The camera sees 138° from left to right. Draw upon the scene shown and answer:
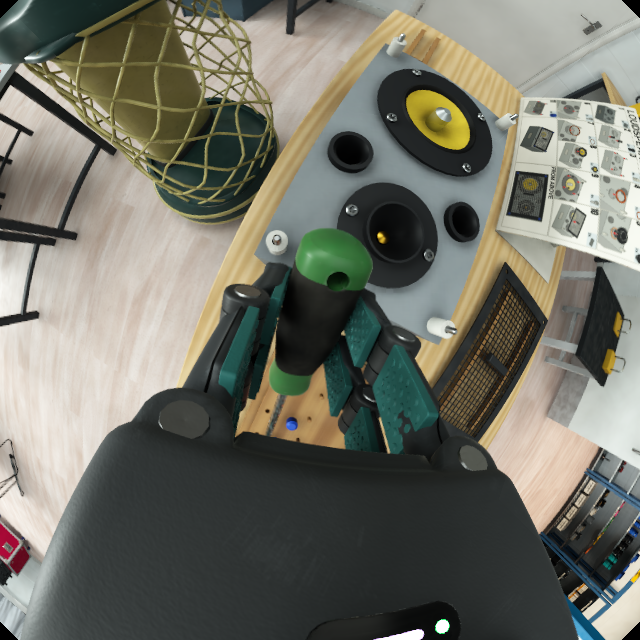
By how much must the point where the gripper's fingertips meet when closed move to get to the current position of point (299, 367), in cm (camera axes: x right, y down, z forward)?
(-0.5, 1.8, 0.8)

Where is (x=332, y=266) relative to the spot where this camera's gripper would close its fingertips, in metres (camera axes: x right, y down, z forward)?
(0.010, -0.027, -0.031)

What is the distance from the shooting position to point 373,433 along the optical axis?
88 millimetres

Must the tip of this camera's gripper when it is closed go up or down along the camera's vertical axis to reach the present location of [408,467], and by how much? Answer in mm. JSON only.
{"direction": "down", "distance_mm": 21}

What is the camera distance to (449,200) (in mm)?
222

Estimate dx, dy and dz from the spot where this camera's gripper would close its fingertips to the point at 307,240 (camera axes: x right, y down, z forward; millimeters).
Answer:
(1, -39, -26)

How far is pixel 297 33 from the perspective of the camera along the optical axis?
926 mm

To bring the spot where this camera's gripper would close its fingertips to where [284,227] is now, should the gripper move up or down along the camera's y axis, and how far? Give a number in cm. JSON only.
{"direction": "up", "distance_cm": 8.3}

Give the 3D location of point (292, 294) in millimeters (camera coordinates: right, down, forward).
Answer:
(-12, -11, 112)

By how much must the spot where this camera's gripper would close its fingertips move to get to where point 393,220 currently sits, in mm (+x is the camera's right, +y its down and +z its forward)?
(71, -95, 88)

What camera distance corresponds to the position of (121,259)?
101.9 centimetres

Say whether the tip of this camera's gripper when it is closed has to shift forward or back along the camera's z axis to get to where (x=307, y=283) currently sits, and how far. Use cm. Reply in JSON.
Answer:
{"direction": "back", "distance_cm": 2.5}

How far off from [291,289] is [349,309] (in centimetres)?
2.6

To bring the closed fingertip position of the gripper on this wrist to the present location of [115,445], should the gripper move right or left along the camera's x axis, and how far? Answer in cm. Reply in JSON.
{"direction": "left", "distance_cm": 2.1}

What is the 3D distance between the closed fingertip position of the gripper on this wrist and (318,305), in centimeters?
2.4

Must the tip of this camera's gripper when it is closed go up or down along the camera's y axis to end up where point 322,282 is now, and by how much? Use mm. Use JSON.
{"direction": "up", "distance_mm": 21}

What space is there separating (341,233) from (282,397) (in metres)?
0.114

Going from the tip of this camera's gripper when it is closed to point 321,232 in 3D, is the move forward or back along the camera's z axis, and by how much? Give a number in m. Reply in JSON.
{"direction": "back", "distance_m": 0.023}

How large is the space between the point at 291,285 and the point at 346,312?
26 millimetres

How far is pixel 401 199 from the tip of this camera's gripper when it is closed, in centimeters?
15.7
